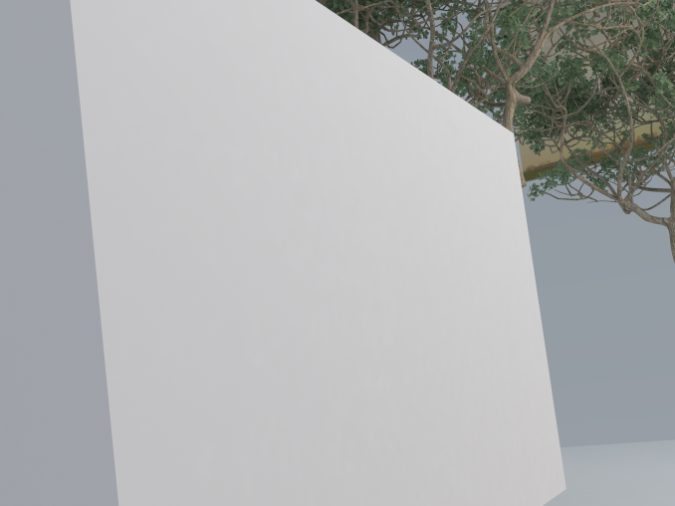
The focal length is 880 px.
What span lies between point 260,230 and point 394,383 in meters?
1.06

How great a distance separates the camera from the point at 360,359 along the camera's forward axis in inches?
131

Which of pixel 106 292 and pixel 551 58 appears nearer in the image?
pixel 106 292

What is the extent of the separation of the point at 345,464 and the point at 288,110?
1.27 m

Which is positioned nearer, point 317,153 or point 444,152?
point 317,153

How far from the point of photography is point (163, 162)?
2.43 m

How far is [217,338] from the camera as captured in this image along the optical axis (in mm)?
2509

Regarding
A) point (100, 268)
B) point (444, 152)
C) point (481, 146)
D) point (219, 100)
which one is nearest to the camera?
point (100, 268)

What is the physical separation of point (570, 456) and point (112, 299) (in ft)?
38.6

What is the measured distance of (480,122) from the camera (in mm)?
5334

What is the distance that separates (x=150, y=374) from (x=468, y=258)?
2746 millimetres

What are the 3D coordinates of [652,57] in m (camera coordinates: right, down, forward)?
(4.66, -2.89, 13.42)

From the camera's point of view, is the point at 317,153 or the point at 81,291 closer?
the point at 81,291

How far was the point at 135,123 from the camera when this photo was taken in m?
2.35

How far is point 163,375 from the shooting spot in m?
2.26

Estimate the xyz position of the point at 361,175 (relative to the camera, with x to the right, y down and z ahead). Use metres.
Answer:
(0.10, -0.31, 3.63)

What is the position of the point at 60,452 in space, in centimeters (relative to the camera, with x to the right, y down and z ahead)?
(-68, 49, 212)

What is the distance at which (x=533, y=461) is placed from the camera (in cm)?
511

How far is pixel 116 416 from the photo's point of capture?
2.08 metres

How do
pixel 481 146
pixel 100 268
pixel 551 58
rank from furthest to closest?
pixel 551 58, pixel 481 146, pixel 100 268

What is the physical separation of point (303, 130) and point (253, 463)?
126 cm

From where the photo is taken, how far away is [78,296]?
2.13 meters

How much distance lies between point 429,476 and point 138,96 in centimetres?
213
